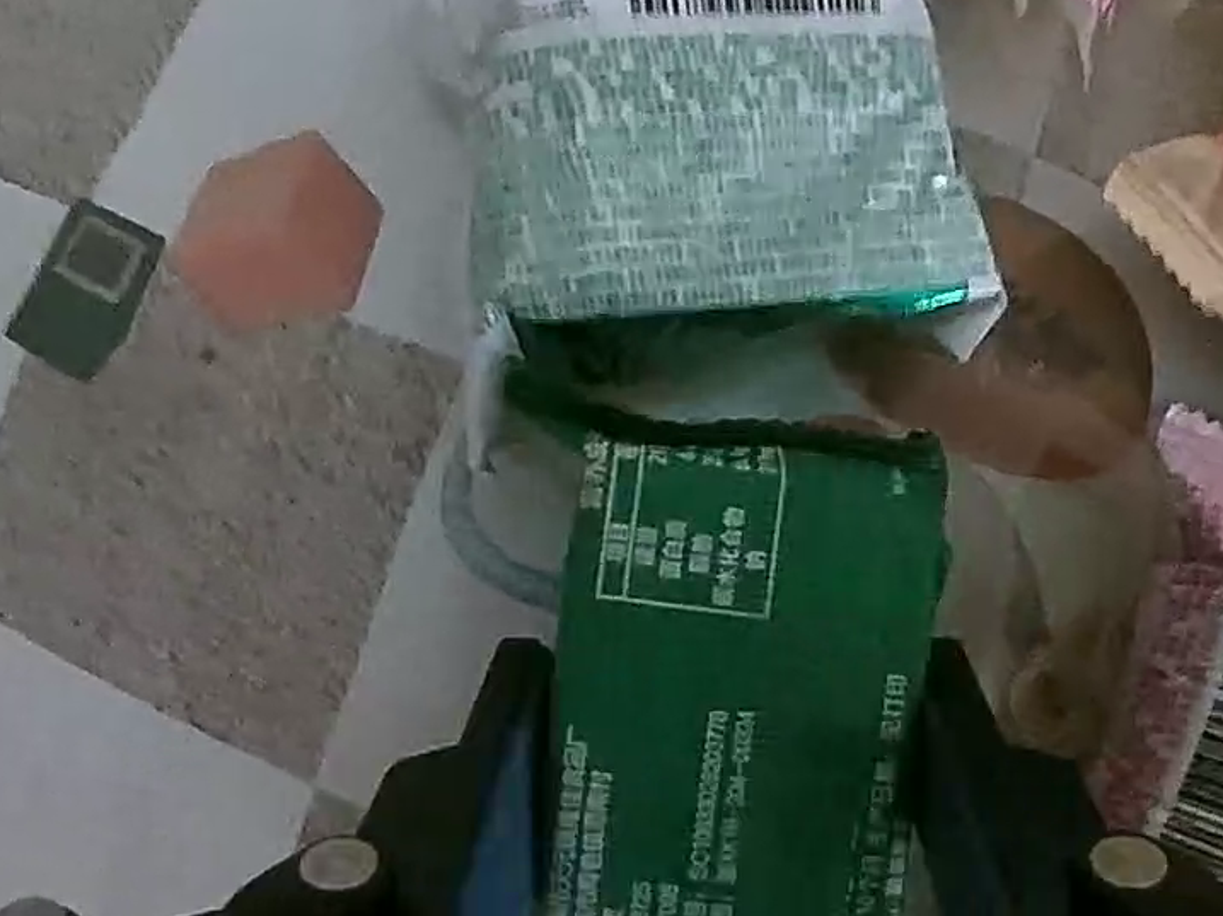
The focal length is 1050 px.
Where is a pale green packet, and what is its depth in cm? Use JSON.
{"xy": [725, 150], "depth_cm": 11.9}
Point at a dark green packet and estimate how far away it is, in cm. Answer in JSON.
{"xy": [742, 730], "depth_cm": 10.2}
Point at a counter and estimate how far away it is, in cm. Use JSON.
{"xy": [179, 423], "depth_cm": 13.3}
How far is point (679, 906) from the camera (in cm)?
10.0
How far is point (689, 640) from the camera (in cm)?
10.2
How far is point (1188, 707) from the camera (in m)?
0.110
